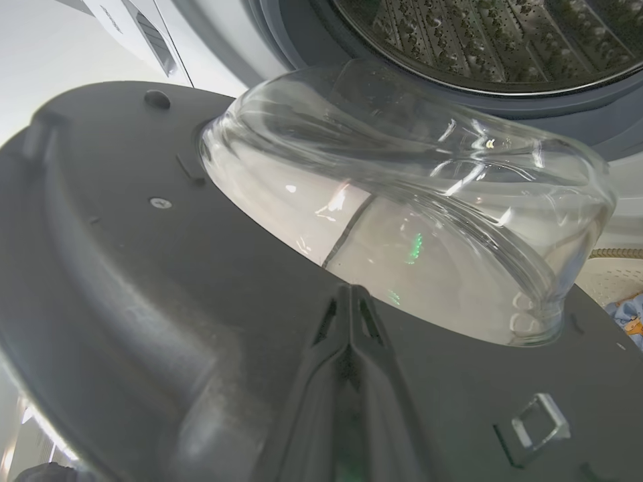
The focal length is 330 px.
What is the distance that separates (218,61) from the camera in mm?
311

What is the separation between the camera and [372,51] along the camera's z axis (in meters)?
0.35

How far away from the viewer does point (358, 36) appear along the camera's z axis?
13.56 inches

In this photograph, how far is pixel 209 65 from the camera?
12.65 inches

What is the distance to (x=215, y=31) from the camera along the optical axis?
284mm

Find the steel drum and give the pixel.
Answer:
(499, 40)

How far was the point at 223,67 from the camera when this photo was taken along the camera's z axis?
0.32m

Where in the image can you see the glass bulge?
(412,201)
